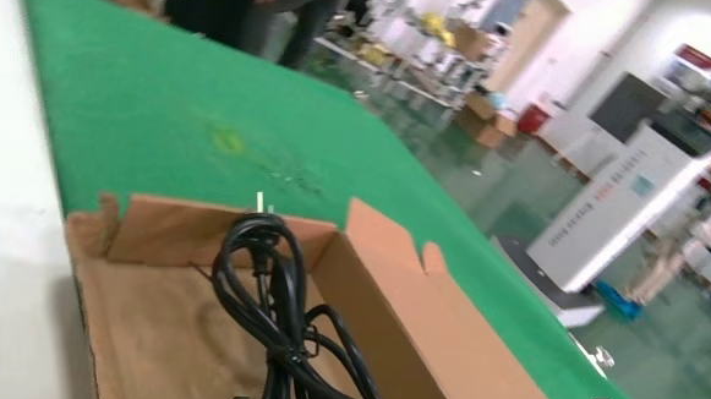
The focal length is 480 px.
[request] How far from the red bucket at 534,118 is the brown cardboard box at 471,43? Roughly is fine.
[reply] 1.92 m
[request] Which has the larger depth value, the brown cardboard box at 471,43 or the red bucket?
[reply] the red bucket
